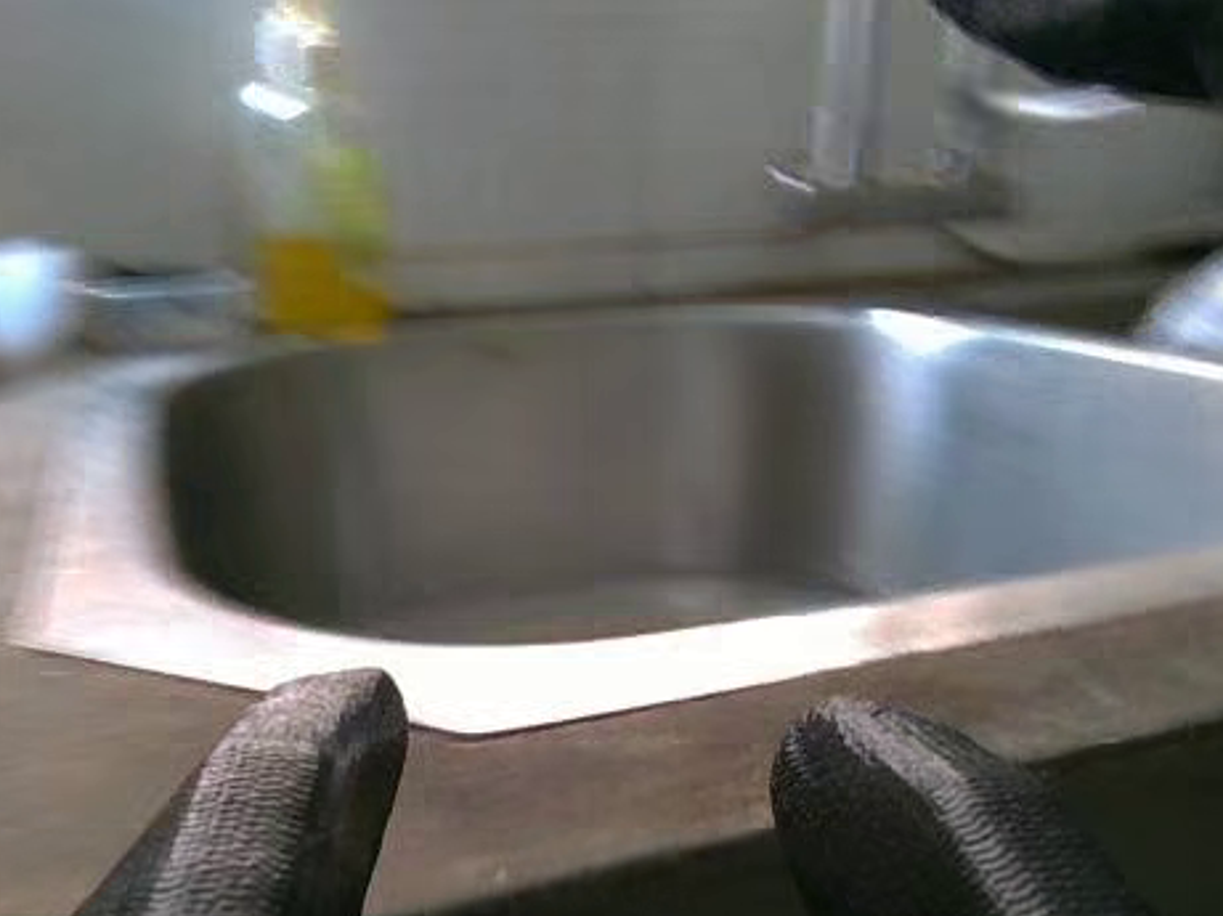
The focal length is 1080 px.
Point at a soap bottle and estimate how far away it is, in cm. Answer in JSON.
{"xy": [311, 157], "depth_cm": 56.8}
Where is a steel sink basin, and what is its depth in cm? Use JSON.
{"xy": [701, 548], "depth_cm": 70.1}
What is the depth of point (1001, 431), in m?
0.574
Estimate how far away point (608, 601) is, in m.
0.691
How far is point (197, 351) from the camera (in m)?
0.557
